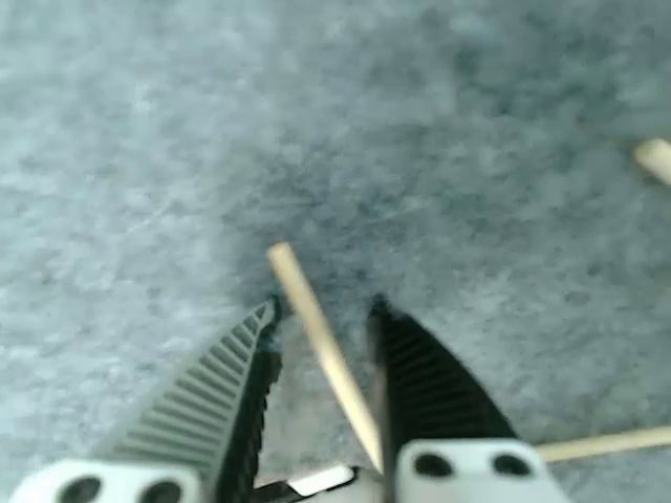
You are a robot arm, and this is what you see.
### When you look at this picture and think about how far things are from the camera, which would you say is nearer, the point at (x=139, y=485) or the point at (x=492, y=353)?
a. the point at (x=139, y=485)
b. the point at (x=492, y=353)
a. the point at (x=139, y=485)

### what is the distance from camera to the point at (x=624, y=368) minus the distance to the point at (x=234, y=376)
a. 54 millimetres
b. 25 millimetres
a. 54 millimetres

